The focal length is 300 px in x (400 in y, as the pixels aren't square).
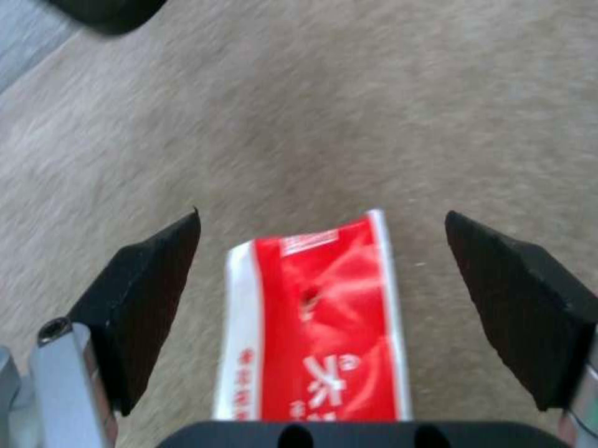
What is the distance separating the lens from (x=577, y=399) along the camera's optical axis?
0.069m

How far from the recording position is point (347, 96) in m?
0.266

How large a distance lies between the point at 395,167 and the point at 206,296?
0.548 ft

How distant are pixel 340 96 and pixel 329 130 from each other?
0.092ft

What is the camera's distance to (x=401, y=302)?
20.8 cm

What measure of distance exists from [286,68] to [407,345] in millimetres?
213

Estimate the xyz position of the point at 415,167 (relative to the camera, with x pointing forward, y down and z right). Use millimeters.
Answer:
(234, -33, 90)

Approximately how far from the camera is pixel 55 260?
285 mm

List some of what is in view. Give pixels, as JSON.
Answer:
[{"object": "wrapper", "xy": [317, 317]}]

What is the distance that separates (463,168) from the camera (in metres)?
0.225

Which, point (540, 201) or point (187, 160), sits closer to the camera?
point (540, 201)

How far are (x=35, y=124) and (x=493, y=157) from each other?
1.548ft

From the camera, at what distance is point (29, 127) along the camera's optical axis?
1.154 ft

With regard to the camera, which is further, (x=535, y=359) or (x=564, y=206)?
(x=564, y=206)

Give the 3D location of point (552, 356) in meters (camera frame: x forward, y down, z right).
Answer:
(0.074, 0.024, 0.062)

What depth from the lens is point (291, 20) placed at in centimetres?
30.9

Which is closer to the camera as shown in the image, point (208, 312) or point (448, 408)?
point (448, 408)

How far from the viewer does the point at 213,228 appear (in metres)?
0.257
